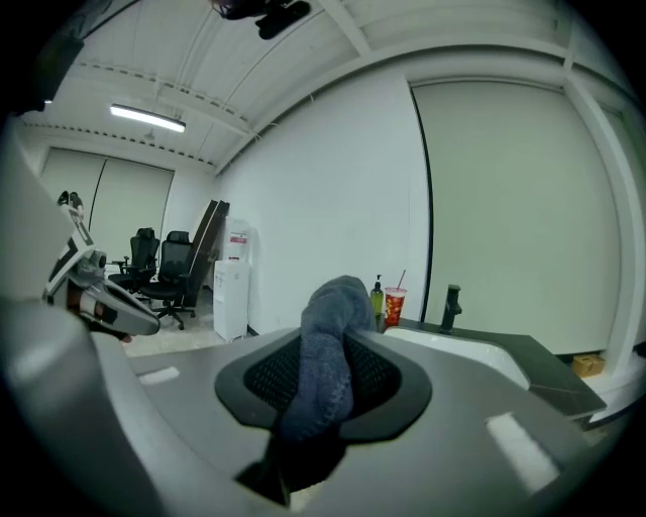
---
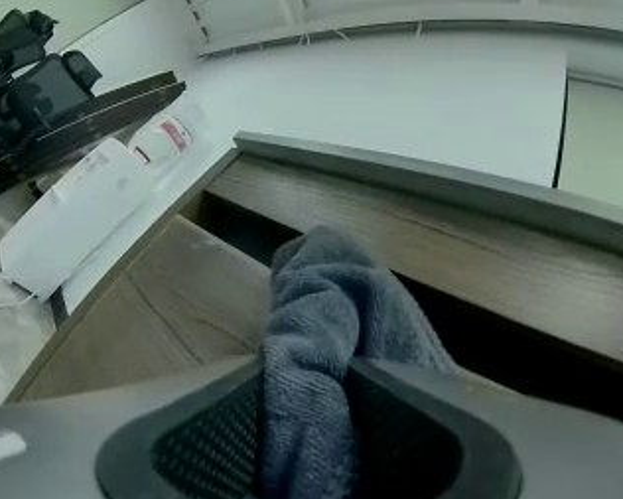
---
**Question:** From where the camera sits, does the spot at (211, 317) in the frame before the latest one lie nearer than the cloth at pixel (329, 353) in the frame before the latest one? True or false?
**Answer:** false

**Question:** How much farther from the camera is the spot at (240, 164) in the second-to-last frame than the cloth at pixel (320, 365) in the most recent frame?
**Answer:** 1.88 m

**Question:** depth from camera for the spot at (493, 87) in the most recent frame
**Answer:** roughly 1.02 m

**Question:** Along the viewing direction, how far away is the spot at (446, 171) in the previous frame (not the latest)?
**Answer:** roughly 0.69 m

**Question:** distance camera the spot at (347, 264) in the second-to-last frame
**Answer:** roughly 0.89 m

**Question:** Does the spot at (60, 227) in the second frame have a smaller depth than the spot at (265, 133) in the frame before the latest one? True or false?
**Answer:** true

